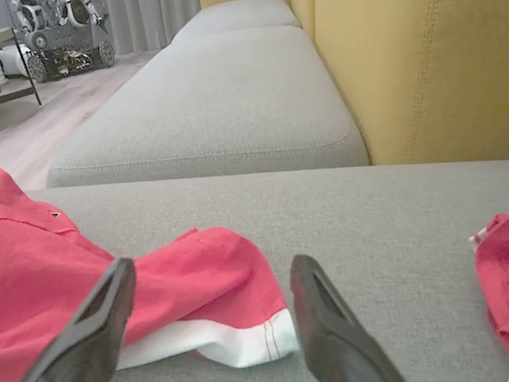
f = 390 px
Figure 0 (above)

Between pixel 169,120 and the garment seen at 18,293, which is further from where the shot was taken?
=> pixel 169,120
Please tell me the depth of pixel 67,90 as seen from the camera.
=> 2.714 m
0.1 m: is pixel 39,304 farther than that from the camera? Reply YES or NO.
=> YES
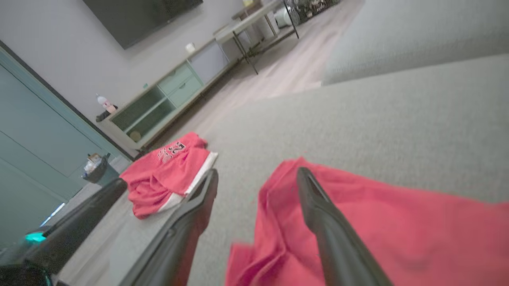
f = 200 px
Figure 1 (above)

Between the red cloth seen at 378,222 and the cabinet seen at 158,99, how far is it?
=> 2.330 m
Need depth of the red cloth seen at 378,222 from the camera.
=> 0.105 m
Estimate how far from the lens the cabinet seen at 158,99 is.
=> 2.060 m
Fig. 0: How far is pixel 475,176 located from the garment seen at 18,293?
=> 0.427 m
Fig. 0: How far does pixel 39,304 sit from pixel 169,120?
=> 0.517 m
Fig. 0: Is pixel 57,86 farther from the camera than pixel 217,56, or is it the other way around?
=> pixel 57,86
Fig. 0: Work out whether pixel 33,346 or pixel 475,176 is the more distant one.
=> pixel 475,176
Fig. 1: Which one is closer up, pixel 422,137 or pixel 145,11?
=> pixel 422,137
